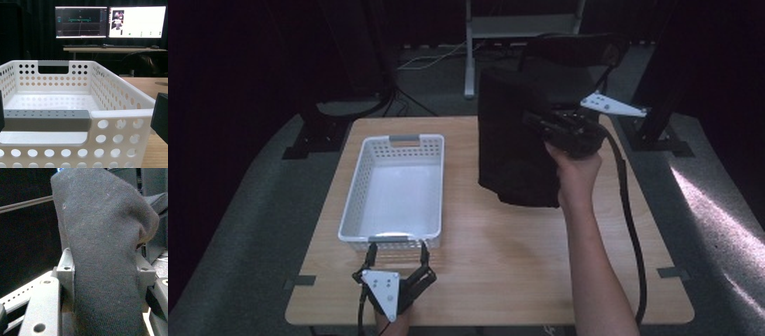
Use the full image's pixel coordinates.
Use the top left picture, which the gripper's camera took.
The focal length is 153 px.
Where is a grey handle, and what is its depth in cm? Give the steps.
Position in the image: (48, 120)
Edges: (46, 110), (46, 131)
Apparent span = 131 − 110 = 21 px
True span ≈ 1.6 cm
Distance = focal length × true span / apparent span = 153 × 1.6 / 21 = 11.7 cm
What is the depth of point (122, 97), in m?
0.204
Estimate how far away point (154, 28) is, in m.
1.740
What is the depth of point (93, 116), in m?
0.115
